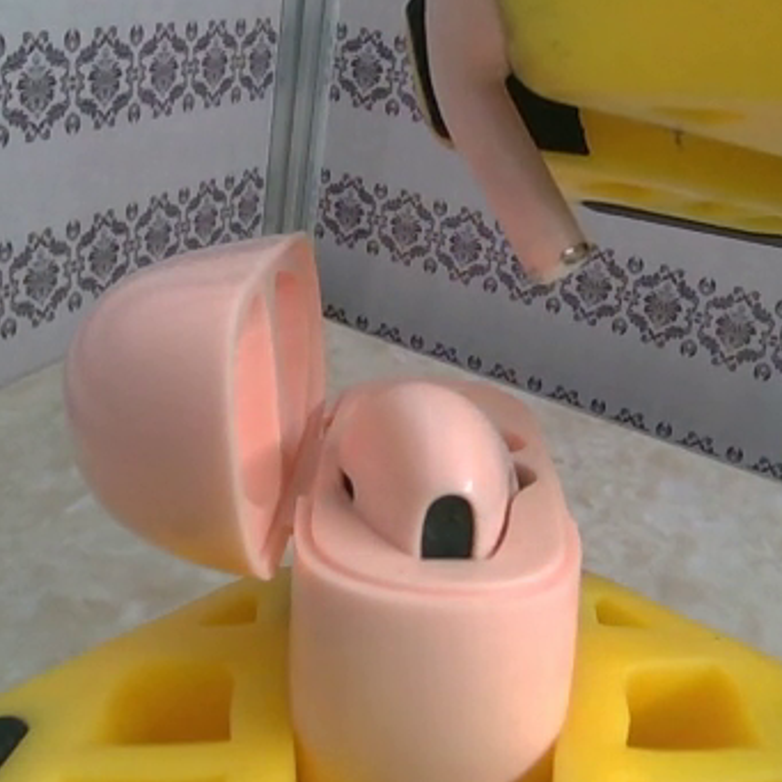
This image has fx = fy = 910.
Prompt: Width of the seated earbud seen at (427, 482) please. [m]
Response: 0.012

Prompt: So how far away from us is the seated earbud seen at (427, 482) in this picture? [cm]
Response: 5.9

